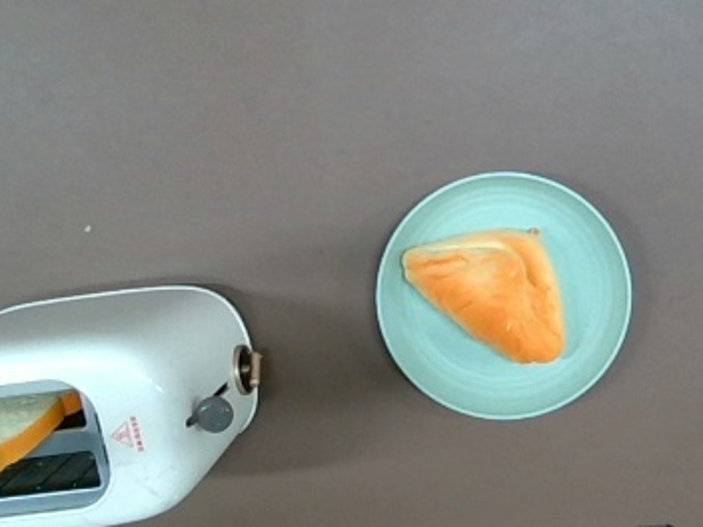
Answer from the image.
Query: I want to know the distance between the gripper fingertips and the grey toaster button seen at (214, 414).
(1) 167.1 cm
(2) 79.7 cm
(3) 38.1 cm
Result: (3) 38.1 cm
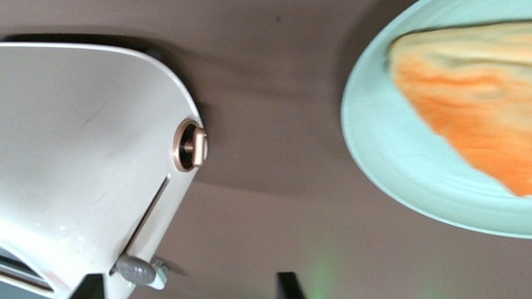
Query: I want to know the distance between the gripper fingertips and the round ringed dial seen at (191, 145).
(1) 15.0 cm
(2) 22.0 cm
(3) 10.2 cm
Result: (1) 15.0 cm
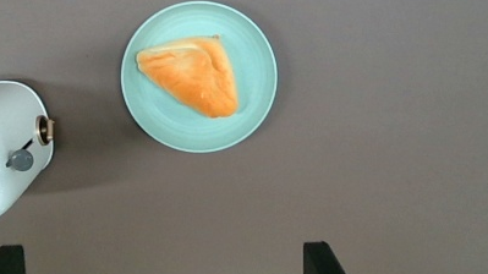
Query: I want to know the distance between the gripper fingertips and the toaster button seen at (20, 159).
(1) 139.6 cm
(2) 74.0 cm
(3) 39.3 cm
(4) 20.8 cm
Result: (3) 39.3 cm
